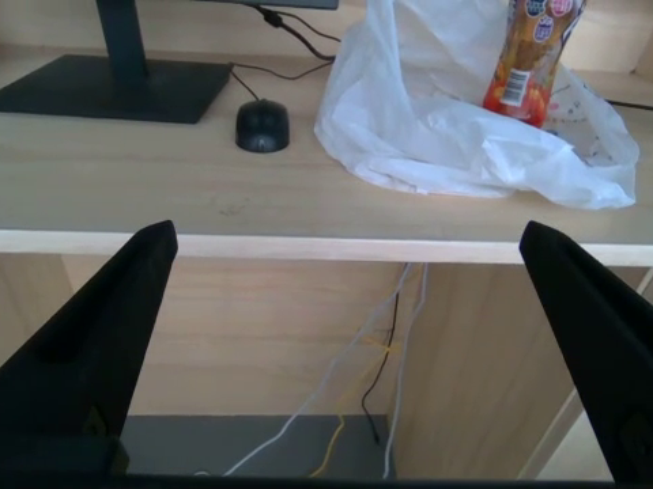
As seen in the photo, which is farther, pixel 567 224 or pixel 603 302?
pixel 567 224

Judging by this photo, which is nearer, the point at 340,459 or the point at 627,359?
the point at 627,359

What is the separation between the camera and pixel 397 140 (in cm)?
37.4

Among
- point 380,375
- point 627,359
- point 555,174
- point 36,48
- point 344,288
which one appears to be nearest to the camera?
point 627,359

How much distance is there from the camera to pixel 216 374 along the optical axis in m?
1.134

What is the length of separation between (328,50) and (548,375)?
1.795 feet

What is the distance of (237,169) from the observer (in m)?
0.386

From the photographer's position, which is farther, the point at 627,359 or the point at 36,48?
the point at 36,48

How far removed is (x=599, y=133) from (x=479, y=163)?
191mm

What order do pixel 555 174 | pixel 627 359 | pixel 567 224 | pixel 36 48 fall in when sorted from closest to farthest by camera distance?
pixel 627 359
pixel 555 174
pixel 567 224
pixel 36 48

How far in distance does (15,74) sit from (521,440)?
0.780 m

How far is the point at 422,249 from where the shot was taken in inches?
12.36

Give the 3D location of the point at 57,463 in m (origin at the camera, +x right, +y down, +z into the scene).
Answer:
(-0.037, 0.030, 0.061)

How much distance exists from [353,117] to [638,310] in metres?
0.338

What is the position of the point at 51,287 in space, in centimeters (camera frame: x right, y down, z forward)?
(-53.3, 8.4, 85.9)

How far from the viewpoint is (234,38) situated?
2.242 feet

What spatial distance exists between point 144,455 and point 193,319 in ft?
1.405

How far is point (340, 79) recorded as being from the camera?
451 millimetres

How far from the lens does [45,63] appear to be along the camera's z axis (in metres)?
0.597

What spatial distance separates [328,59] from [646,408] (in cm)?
65.2

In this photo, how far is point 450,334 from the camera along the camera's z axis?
2.535 ft

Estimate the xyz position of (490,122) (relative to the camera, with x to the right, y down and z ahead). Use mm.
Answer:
(113, -83, 309)

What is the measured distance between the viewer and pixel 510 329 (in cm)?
58.4
